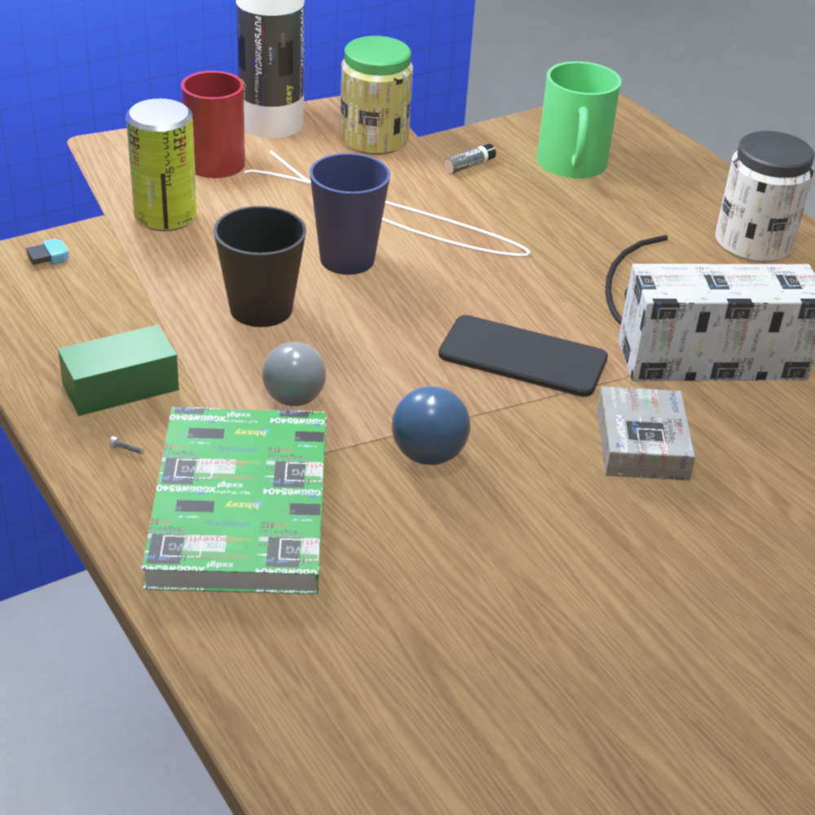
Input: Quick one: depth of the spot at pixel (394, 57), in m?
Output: 1.532 meters.
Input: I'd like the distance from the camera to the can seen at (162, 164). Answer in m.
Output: 1.385 meters.
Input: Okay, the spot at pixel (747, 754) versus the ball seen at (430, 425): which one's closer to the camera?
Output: The spot at pixel (747, 754).
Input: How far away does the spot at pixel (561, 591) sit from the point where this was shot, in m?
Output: 1.068 meters.
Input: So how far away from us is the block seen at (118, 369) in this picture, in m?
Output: 1.190 meters.
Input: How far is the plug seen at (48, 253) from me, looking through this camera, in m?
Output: 1.377 meters.
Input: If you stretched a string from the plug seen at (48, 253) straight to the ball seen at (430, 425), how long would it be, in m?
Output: 0.482 meters.
